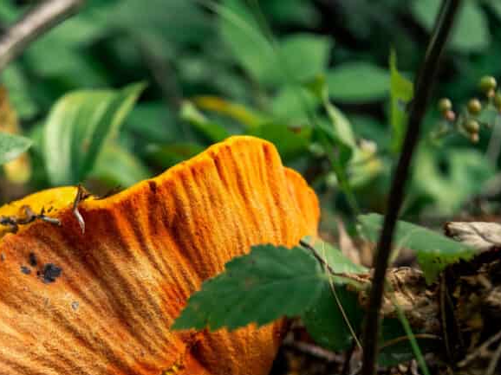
Input: Please, the length of the green leaf located at <257, 290> in meters? Number only.
Output: 0.049
Input: Measure the orange mushroom cap located at <87, 335> to the green leaf located at <257, 290>, straight line. (Unit: meters) Number only.
Output: 0.060
Input: I'd like the distance from the camera to the green leaf located at <257, 290>. (Unit: meters) Number only.
Output: 0.329
